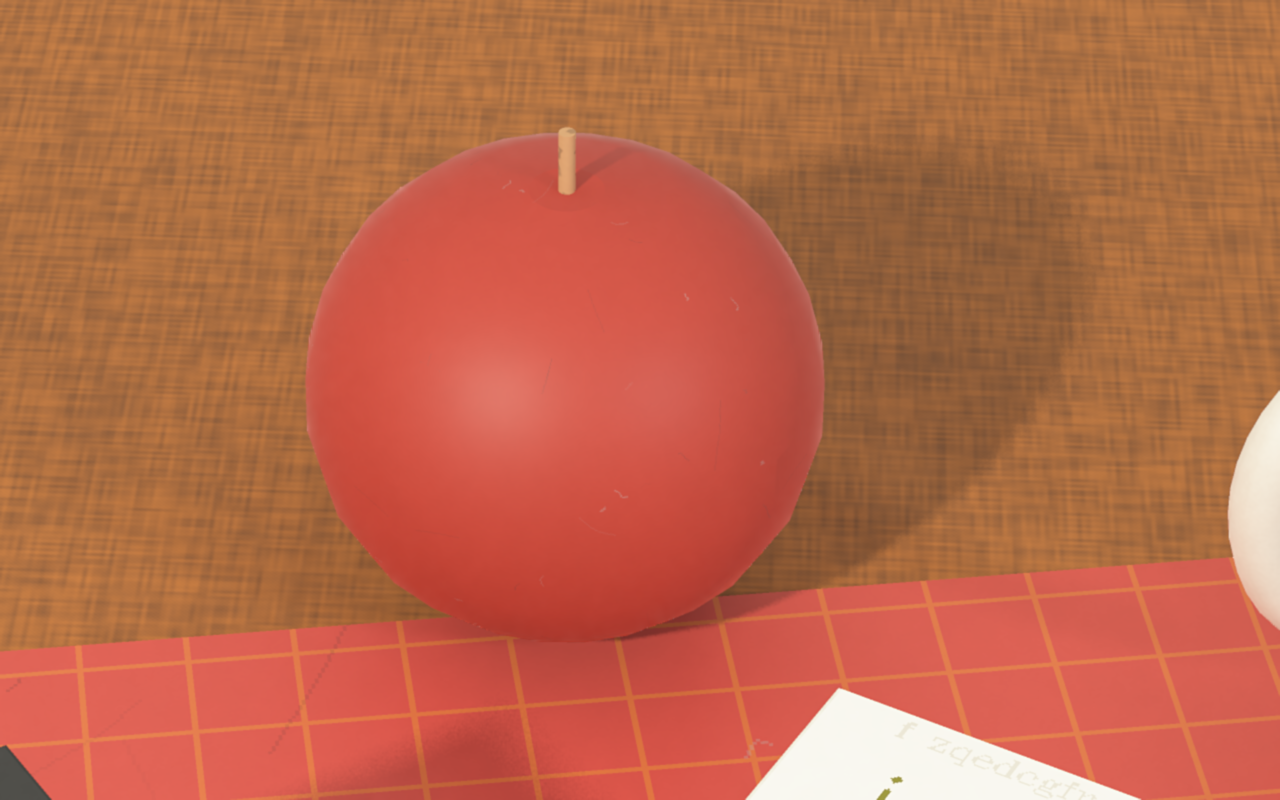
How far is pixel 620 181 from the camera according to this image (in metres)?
0.765

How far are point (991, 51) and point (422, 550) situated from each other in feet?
0.694

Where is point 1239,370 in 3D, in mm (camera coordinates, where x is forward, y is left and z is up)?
(854, -99, 5)

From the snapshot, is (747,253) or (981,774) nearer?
(981,774)

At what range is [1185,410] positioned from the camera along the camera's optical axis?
0.845 meters

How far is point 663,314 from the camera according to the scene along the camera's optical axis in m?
0.749

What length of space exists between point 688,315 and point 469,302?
0.104 feet

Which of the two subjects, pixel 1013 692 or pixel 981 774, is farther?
pixel 1013 692

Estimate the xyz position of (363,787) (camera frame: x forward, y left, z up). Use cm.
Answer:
(76.4, 4.1, -5.7)

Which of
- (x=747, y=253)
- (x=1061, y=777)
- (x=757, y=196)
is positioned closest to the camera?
(x=1061, y=777)

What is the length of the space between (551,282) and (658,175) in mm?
30

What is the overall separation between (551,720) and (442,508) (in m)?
0.043

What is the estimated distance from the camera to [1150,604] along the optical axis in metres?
0.802

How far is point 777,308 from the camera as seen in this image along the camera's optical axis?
76.4 centimetres

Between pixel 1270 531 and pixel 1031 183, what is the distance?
0.543 feet

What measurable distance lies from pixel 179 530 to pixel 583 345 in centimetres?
9.9

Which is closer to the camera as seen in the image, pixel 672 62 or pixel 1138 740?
pixel 1138 740

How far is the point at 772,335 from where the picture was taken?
0.761 meters

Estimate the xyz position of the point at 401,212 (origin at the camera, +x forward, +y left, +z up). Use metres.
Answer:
(0.768, 0.035, 0.028)

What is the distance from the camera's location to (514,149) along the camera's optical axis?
0.774 metres

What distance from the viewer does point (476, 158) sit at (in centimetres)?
77.4

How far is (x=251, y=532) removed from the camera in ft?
2.675

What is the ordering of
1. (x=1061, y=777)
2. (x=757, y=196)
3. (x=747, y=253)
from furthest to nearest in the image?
(x=757, y=196)
(x=747, y=253)
(x=1061, y=777)
